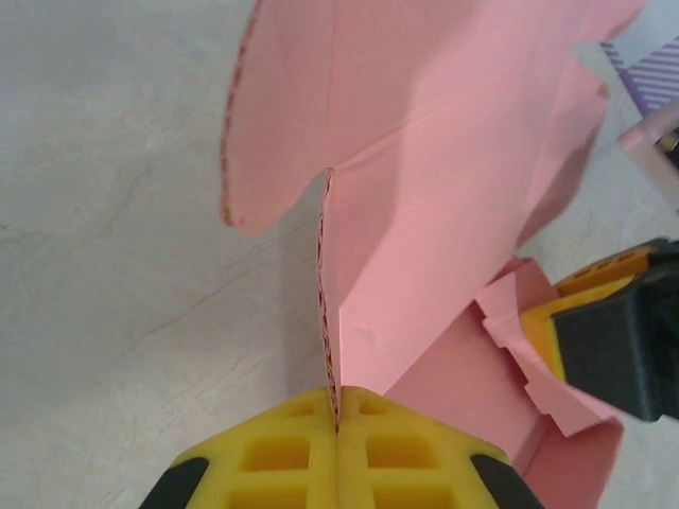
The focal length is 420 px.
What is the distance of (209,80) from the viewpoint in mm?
214

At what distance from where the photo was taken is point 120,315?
0.535ft

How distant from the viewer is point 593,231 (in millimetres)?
346

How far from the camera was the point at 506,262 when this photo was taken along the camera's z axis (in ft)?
0.724

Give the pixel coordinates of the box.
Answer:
(446, 159)

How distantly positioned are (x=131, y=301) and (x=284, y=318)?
6.6 cm

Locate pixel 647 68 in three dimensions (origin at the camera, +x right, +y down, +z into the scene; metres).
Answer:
(0.373, -0.223, 0.489)

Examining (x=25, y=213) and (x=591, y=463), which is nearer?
(x=25, y=213)

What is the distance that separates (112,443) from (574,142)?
236 mm

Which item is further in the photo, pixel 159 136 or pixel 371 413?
pixel 159 136

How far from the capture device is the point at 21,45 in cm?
17.5

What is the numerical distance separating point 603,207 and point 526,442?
24.0 centimetres

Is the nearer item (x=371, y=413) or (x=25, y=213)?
(x=371, y=413)

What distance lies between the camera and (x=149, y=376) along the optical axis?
0.162m

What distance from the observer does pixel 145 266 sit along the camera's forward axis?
17.3 centimetres

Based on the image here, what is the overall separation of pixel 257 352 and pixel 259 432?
11.6 cm

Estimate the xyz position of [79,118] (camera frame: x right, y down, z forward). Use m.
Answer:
(-0.109, -0.059, 0.177)

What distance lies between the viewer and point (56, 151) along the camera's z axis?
0.556 ft
